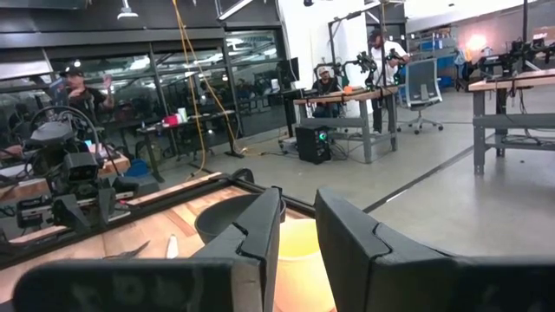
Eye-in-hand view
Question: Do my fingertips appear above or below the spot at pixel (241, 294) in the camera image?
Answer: Above.

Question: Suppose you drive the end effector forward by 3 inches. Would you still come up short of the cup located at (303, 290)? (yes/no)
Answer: Yes.

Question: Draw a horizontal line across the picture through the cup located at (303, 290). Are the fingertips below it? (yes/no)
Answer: No.

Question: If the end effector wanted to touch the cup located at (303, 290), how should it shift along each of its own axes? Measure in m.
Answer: 0.018 right, 0.181 down and 0.130 forward

